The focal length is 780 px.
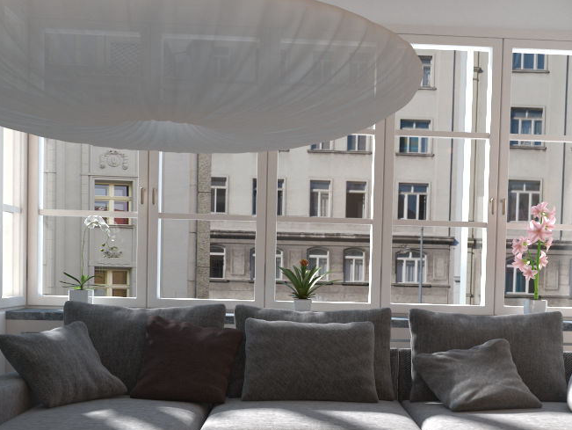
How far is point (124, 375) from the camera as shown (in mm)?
3807

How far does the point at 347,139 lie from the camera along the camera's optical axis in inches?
2348

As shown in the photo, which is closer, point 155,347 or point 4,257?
point 155,347

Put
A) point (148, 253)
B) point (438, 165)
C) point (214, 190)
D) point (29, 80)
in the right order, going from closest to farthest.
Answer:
point (29, 80), point (148, 253), point (438, 165), point (214, 190)

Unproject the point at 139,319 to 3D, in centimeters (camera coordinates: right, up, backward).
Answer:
(-74, -53, -395)

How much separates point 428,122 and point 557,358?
55.2m

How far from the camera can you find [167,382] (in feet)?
12.0

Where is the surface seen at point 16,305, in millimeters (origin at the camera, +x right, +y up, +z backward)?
(-1506, -511, -4417)

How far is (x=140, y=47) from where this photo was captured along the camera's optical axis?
1.69m

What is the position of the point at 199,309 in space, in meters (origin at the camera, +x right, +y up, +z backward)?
(-0.45, -0.49, -4.01)

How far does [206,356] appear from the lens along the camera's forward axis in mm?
3735

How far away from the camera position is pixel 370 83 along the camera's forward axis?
1969mm

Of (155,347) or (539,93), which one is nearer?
(155,347)

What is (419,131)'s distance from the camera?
467 centimetres

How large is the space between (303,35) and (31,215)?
3291mm

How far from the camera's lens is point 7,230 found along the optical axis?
1328 inches

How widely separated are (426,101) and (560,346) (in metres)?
55.5

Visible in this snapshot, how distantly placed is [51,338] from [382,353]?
1607 mm

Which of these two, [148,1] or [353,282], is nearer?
[148,1]

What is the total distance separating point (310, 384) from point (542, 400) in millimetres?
1202

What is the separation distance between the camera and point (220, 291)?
200ft

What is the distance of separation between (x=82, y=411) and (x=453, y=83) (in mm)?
56619

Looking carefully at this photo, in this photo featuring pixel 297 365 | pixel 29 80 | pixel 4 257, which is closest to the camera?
pixel 29 80
